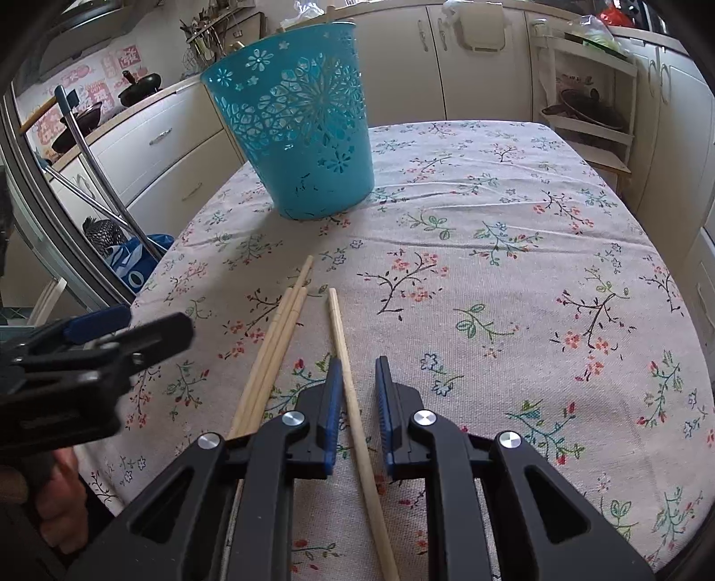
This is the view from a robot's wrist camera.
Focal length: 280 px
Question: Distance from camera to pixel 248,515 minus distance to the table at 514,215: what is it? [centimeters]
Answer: approximately -13.8 centimeters

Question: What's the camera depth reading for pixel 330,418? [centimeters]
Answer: approximately 8.2 centimeters

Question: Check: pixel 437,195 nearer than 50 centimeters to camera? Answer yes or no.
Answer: yes

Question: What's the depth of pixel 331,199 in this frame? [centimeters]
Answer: approximately 22.1 centimeters

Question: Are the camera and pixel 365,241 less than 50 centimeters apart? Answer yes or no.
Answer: yes

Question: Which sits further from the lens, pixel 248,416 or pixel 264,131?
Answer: pixel 264,131

